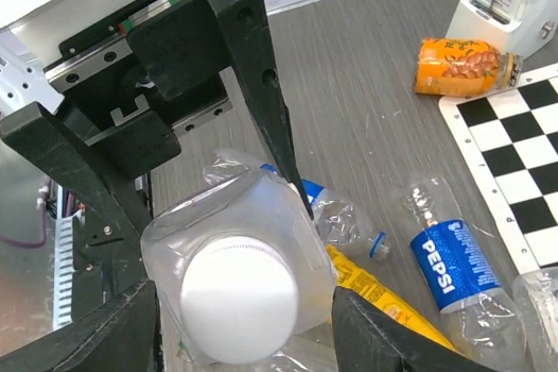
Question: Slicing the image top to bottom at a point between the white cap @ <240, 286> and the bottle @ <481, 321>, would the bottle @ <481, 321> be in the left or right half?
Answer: right

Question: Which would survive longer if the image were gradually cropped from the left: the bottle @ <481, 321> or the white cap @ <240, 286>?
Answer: the bottle

